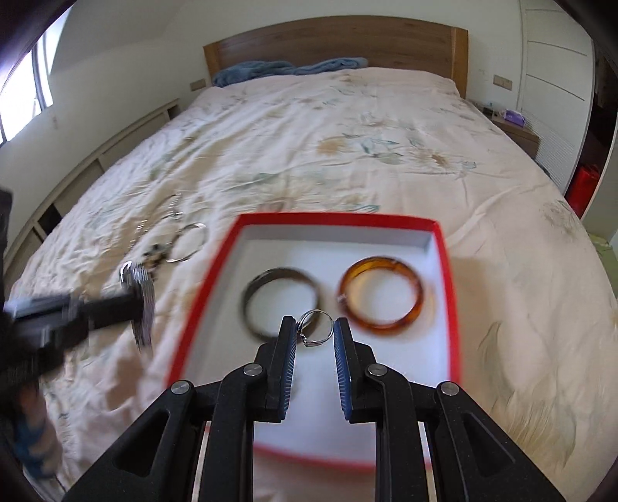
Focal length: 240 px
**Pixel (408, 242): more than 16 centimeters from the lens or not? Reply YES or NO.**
YES

